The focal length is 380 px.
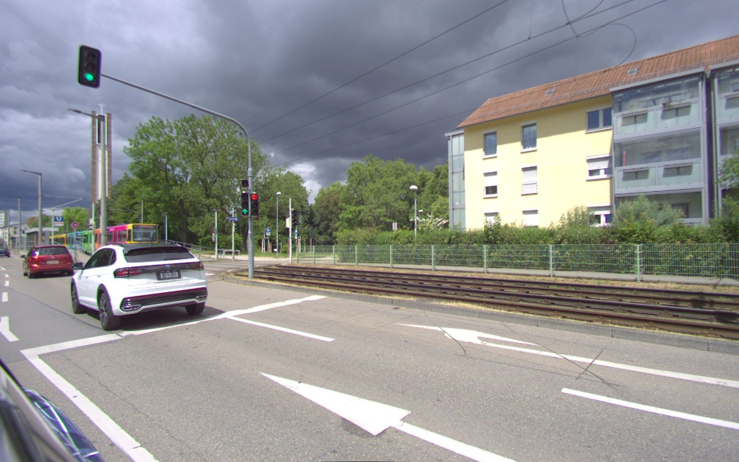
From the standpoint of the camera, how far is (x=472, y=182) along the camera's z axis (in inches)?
1033

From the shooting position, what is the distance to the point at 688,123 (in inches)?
680

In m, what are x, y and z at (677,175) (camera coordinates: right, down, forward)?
(14.24, -2.39, 17.44)

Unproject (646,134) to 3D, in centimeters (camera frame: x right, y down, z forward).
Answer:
(1343, -440, 1827)

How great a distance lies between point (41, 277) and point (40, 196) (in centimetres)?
3472

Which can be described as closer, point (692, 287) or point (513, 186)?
point (692, 287)

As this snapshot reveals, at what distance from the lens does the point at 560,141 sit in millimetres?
22488

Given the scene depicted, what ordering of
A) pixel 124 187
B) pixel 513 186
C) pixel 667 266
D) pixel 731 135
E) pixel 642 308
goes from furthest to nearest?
pixel 124 187 → pixel 513 186 → pixel 731 135 → pixel 667 266 → pixel 642 308

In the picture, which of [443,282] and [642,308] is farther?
[443,282]

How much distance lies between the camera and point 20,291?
13.7 meters

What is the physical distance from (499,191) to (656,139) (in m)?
11.4

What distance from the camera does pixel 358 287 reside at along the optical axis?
11442 millimetres

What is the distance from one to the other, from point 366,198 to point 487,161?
5402 cm

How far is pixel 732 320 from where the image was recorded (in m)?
6.73

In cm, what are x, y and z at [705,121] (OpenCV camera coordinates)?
(1512, -466, 1698)

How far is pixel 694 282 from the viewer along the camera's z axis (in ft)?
34.9

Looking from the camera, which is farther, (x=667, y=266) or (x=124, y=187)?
(x=124, y=187)

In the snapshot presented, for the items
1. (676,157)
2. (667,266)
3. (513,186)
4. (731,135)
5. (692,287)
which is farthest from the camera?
(513,186)

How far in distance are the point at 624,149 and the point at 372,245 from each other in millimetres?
14433

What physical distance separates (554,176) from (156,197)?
141 feet

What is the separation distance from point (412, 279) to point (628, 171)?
1295cm

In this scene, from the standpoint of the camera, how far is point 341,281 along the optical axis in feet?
46.9

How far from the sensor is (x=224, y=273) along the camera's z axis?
22.6ft
